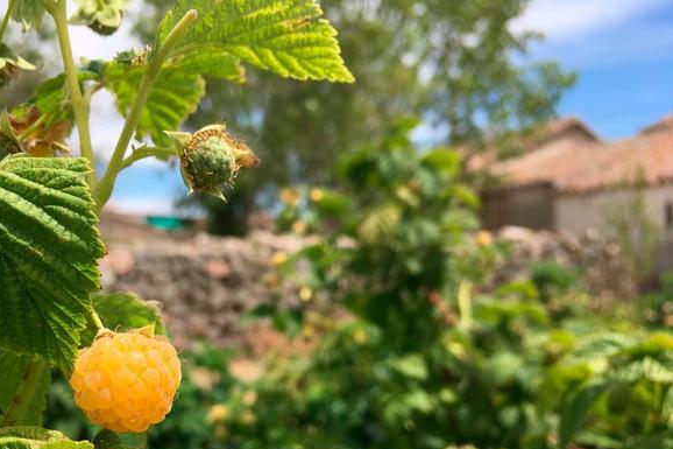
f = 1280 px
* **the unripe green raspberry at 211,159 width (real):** 13 mm
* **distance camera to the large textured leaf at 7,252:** 224 mm
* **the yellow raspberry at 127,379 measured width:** 19 mm
